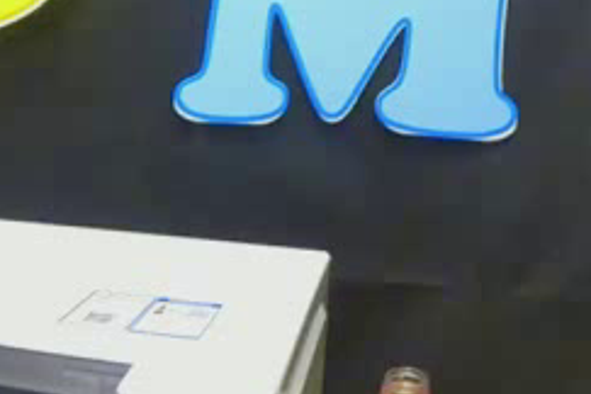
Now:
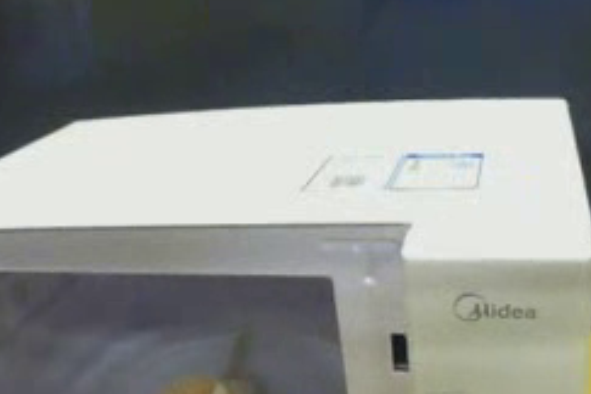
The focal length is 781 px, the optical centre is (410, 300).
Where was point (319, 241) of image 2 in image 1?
[62, 368]
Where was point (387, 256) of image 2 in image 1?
[111, 389]
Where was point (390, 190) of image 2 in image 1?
[130, 331]
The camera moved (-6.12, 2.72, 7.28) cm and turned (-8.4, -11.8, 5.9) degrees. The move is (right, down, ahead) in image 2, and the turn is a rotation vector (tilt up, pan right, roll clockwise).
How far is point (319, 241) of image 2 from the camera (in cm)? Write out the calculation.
In image 1: (62, 368)
Lens distortion: too large to triangulate
Estimated depth ≈ 34.7 cm
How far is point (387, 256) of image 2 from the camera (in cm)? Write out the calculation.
In image 1: (111, 389)
Lens distortion: too large to triangulate
Estimated depth ≈ 34.3 cm
